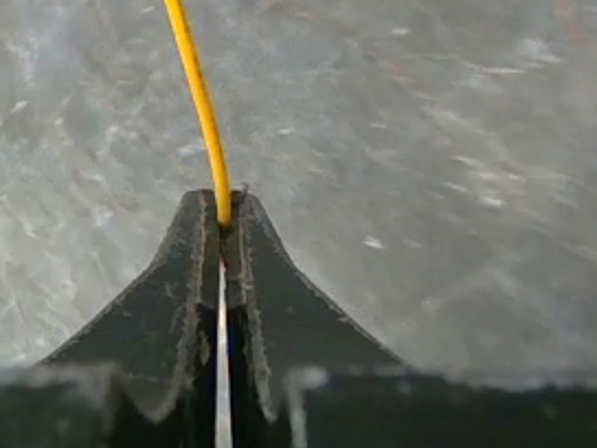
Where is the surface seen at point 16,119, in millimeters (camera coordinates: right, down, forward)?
(-102, -38, 303)

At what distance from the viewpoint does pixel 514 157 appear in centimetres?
23.2

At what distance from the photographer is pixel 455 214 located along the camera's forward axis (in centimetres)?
23.5

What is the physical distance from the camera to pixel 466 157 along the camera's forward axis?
237 mm

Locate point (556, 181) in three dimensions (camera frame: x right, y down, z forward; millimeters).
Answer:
(66, -12, 227)

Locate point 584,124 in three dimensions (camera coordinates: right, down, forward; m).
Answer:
(0.074, -0.026, 0.226)

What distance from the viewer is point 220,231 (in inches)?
5.02

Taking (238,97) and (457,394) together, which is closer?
(457,394)

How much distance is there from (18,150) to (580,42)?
0.190 meters

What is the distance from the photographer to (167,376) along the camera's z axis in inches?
3.04

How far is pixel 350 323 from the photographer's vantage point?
3.71 inches

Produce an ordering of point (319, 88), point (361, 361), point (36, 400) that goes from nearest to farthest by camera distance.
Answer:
point (36, 400)
point (361, 361)
point (319, 88)

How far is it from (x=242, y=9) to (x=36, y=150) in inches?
3.51

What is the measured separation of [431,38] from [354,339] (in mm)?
174

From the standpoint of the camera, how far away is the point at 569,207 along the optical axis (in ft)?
0.736

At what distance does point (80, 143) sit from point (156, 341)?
0.706ft

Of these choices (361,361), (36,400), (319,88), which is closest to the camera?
(36,400)

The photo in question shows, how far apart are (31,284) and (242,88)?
0.097 meters

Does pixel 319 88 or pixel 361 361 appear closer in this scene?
pixel 361 361

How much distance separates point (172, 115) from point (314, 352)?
20.2cm

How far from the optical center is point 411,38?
24.9 cm

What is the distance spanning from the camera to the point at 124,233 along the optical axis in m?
0.275
